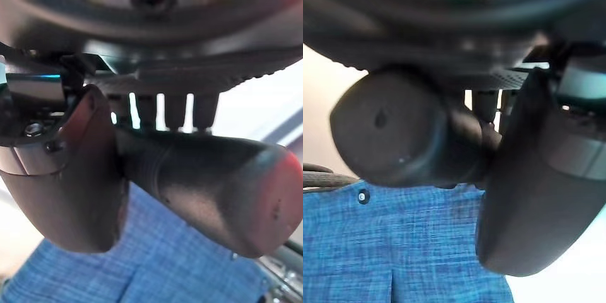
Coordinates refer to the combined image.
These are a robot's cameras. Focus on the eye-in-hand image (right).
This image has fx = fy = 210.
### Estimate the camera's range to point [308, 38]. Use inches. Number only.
1.9

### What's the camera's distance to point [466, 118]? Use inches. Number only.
2.5

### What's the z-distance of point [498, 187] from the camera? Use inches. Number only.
2.7

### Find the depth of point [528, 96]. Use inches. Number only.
2.2

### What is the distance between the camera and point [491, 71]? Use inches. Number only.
2.3

